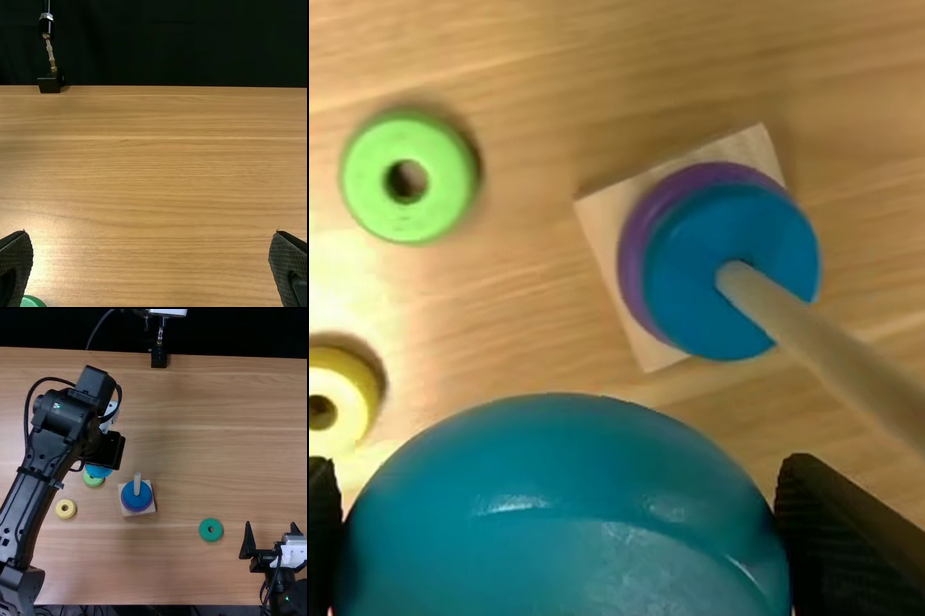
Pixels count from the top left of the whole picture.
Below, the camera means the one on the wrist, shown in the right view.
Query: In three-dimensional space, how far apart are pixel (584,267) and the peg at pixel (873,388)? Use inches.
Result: 6.4 inches
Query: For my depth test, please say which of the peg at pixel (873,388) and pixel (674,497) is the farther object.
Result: The peg at pixel (873,388)
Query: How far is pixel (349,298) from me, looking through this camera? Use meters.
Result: 0.280 meters
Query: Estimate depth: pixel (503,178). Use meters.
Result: 0.276 meters
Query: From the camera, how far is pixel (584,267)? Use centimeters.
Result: 29.7 centimeters
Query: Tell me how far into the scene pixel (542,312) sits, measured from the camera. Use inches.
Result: 11.8 inches
